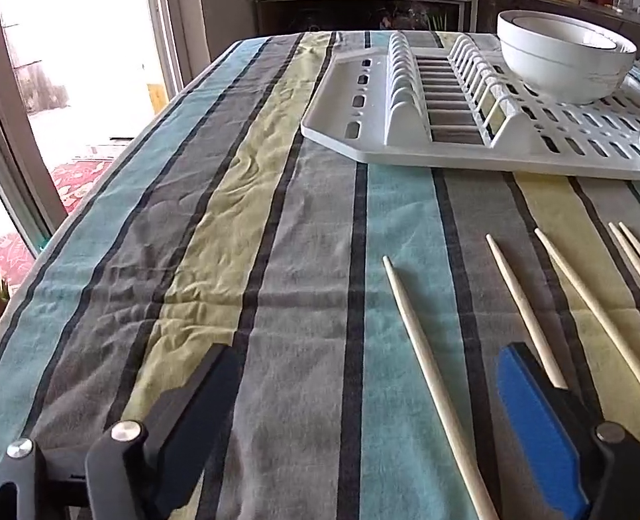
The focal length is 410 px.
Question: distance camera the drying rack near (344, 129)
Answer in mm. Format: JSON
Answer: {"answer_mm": 300}

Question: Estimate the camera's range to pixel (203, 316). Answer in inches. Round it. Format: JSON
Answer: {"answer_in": 8}

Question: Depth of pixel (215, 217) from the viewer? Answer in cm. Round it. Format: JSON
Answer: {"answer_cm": 25}

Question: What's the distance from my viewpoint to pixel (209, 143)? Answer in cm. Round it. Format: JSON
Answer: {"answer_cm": 33}

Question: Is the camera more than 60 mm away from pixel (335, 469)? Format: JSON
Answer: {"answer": true}

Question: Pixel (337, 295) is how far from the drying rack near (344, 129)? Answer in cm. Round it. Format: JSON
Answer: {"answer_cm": 16}

